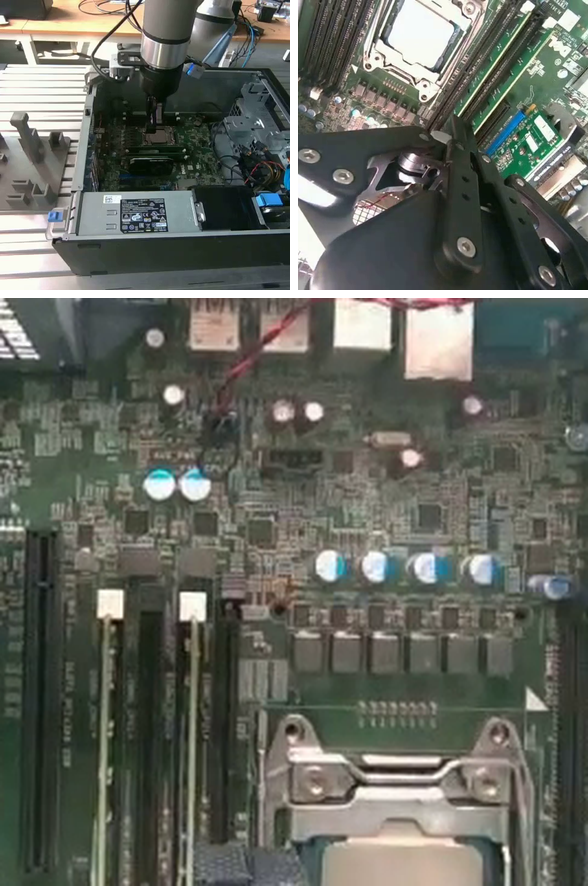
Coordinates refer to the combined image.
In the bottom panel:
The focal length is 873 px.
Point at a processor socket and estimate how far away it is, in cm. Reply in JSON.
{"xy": [404, 856], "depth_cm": 22.8}
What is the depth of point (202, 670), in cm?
23.2
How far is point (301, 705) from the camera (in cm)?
23.5
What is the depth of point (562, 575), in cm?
23.5
